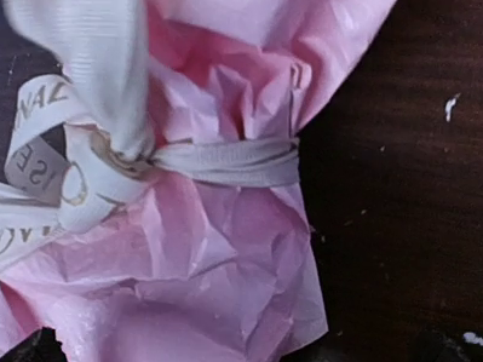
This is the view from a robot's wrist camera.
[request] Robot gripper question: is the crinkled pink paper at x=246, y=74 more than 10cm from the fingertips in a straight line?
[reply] No
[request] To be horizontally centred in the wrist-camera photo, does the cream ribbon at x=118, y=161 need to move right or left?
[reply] Right
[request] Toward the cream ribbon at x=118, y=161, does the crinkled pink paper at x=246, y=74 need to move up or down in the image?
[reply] Down
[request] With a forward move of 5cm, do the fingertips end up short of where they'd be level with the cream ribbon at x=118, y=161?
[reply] No
